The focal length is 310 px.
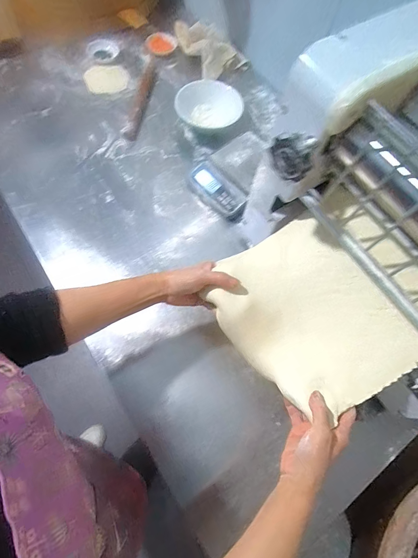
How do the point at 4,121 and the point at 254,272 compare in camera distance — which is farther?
the point at 4,121

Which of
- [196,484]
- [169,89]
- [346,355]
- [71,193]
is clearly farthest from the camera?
[169,89]

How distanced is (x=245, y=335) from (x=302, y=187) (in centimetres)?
25.9

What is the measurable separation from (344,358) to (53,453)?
409 mm

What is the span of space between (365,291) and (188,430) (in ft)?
1.297

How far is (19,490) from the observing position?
0.712 feet

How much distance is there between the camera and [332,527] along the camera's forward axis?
26.83 inches

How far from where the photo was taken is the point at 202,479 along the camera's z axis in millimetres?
560

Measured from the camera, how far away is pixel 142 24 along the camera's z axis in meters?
1.138

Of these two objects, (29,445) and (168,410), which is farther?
(168,410)

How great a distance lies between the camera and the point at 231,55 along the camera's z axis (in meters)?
1.029

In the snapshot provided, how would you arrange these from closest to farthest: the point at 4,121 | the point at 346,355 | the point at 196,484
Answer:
the point at 346,355 → the point at 196,484 → the point at 4,121

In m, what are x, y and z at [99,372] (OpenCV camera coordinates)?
(-0.212, 0.179, 0.599)

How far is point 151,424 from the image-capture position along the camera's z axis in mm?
576

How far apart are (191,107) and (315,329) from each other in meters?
0.707

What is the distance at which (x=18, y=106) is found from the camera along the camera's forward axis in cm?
88.4

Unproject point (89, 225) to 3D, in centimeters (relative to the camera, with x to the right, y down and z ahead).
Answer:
(-27.9, -12.4, 72.1)

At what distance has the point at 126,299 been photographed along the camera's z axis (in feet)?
1.536

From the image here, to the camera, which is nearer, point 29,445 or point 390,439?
point 29,445

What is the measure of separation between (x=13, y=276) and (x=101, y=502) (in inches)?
14.51

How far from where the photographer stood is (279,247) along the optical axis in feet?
1.778

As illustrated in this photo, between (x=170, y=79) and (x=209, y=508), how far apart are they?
1256 millimetres

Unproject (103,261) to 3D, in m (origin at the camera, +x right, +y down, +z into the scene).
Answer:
(-0.234, -0.038, 0.689)
